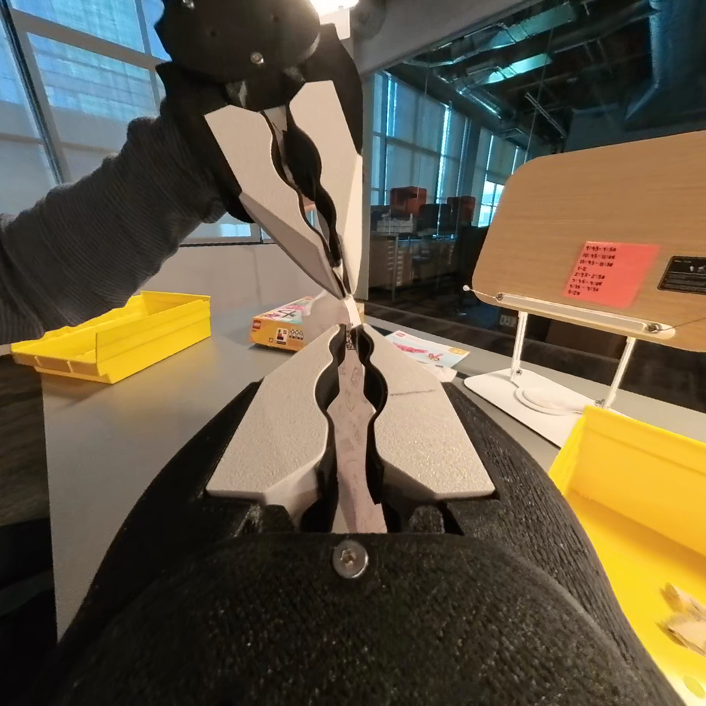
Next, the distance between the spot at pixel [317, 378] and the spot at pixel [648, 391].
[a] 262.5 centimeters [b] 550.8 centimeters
a
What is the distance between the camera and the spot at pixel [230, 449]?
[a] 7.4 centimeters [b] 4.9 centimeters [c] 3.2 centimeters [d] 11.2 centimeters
a
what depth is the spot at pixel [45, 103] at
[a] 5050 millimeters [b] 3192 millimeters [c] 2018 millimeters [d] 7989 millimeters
c
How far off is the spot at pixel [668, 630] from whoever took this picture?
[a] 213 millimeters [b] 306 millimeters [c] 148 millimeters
a
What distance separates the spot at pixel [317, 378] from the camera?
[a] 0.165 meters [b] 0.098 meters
b
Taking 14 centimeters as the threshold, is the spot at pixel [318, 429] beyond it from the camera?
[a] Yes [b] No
b
